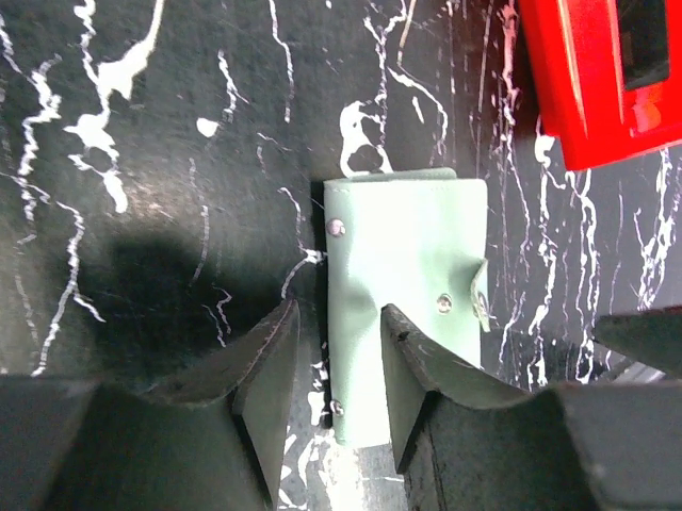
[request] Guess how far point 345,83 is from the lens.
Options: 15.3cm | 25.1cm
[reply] 15.3cm
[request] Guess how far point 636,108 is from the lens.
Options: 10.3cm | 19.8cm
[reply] 19.8cm
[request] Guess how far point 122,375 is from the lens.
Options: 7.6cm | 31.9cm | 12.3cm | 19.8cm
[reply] 12.3cm
